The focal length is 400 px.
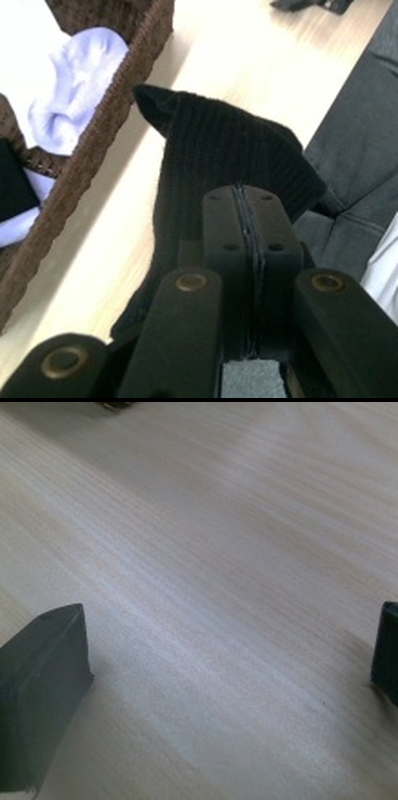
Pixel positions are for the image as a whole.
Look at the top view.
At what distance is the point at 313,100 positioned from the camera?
0.43 meters

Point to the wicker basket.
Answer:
(126,95)

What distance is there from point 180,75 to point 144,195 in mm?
132

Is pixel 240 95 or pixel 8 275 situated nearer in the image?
pixel 8 275

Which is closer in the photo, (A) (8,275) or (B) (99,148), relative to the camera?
(A) (8,275)

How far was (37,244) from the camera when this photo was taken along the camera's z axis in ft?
1.06

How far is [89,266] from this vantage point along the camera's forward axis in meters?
0.42

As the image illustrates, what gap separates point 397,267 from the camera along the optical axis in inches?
19.78

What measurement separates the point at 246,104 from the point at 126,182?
154 millimetres

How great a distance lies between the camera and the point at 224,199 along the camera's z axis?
11.2 centimetres

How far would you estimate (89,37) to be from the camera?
378 millimetres

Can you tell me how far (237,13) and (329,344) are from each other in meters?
0.41

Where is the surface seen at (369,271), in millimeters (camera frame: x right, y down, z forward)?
(225, 95, 517)

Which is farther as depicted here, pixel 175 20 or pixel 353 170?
pixel 353 170

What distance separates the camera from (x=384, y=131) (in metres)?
0.52

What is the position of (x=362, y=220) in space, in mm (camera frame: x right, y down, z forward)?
(228, 30, 549)

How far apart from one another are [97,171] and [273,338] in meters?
0.35

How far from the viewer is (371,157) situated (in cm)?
53.2

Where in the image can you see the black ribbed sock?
(220, 149)

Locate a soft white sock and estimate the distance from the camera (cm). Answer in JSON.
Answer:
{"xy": [41, 70], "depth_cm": 37.3}
